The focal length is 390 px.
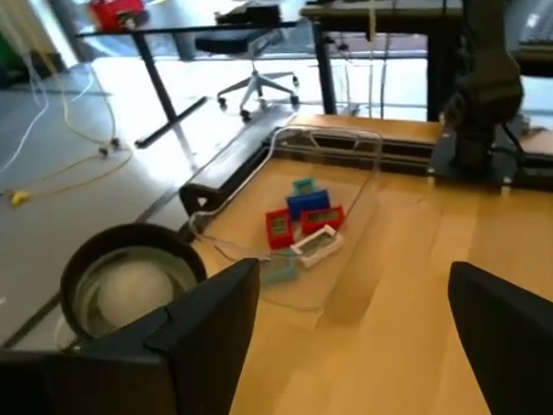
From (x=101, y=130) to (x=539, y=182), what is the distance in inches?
130.35

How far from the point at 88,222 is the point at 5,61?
350.5 centimetres

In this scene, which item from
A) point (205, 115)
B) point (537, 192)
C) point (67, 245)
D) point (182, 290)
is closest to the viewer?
point (182, 290)

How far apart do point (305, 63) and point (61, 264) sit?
2.421 meters

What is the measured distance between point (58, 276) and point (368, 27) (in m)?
1.818

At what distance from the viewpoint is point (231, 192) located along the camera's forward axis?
670 mm

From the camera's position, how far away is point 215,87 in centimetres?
340.8

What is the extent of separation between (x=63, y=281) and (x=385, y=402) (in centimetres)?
30.0

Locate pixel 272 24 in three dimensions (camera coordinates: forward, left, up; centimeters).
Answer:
(180.4, 1.3, 84.0)

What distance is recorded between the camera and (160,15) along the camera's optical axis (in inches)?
93.20

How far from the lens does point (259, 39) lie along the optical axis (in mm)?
2592

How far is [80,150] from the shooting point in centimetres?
304.2

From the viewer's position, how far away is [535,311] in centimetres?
6.9

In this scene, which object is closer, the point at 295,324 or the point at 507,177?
the point at 295,324

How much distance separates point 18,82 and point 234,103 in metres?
3.131

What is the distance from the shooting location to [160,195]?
234.1 centimetres

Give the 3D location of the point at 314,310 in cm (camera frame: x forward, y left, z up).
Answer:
(46.4, -4.6, -12.2)

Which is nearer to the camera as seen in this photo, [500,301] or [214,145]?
[500,301]

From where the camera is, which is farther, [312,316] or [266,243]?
[266,243]

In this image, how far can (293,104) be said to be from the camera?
2.923 meters

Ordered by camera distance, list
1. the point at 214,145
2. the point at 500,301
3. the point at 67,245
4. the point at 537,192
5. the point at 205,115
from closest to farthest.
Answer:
the point at 500,301 < the point at 537,192 < the point at 67,245 < the point at 214,145 < the point at 205,115

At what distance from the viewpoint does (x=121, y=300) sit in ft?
1.078

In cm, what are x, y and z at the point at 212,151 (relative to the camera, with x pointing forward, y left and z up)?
(262.3, 41.2, 36.5)
